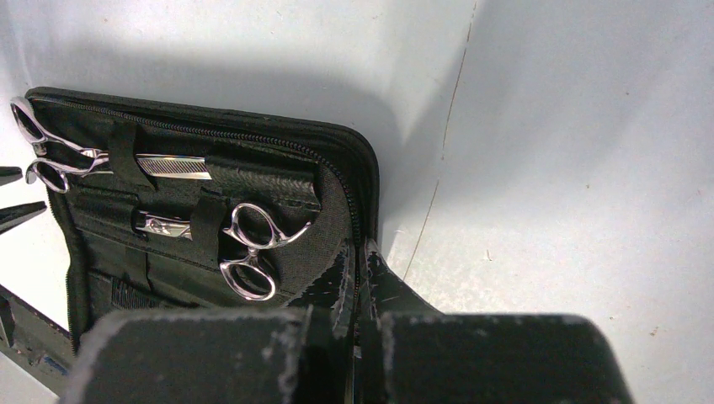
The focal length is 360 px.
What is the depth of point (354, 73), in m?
0.135
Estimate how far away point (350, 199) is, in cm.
14.2
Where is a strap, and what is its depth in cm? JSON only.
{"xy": [122, 162], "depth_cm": 18.0}
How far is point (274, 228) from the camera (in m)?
0.161
